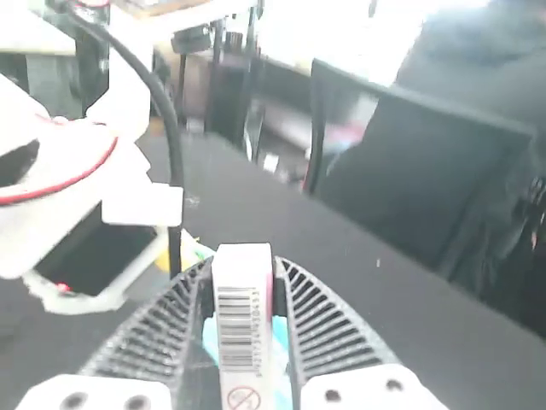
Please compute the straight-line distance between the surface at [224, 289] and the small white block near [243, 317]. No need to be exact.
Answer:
Around 1 centimeter
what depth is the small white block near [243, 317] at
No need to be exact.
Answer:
Around 12 centimeters
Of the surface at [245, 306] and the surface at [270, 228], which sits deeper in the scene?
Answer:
The surface at [270, 228]
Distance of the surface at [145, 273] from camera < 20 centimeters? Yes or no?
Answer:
Yes
